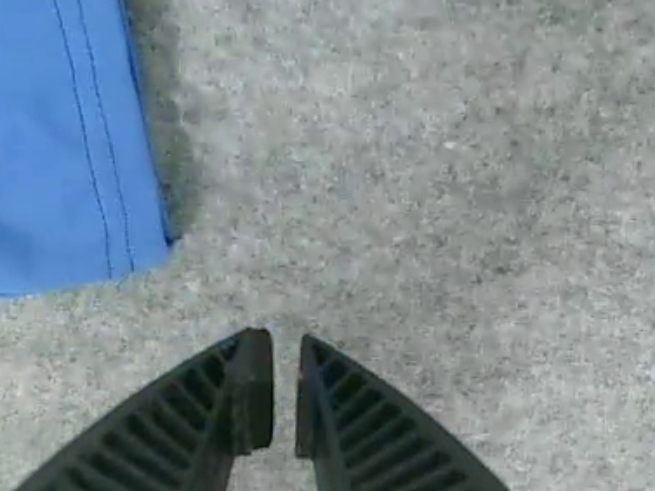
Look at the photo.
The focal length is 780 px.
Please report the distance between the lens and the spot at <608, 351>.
25.8 centimeters or so.
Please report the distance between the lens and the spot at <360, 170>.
23.6 centimeters or so.
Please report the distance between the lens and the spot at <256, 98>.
22.8 centimeters or so.
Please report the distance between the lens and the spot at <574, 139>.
23.7 centimeters or so.
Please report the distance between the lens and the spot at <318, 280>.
24.5 centimeters or so.
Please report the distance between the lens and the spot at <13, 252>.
23.5 centimeters or so.
